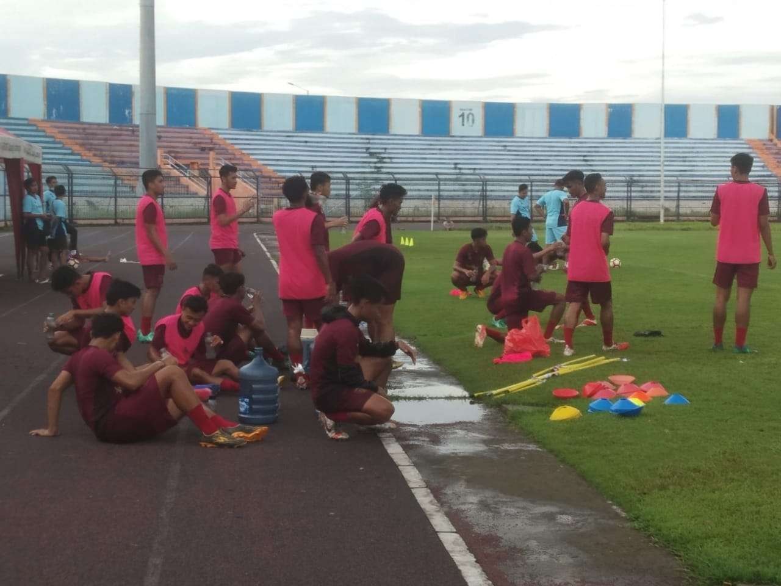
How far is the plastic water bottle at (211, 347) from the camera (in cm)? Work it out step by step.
Endpoints: (209, 332), (209, 358)
Actual size: about 24.9 cm
Size in pixels = 358 - 332 = 26 px
Focal length: about 1050 px
Depth = focal length * actual size / size in pixels = 1050 * 24.9 / 26 = 1005.6 cm
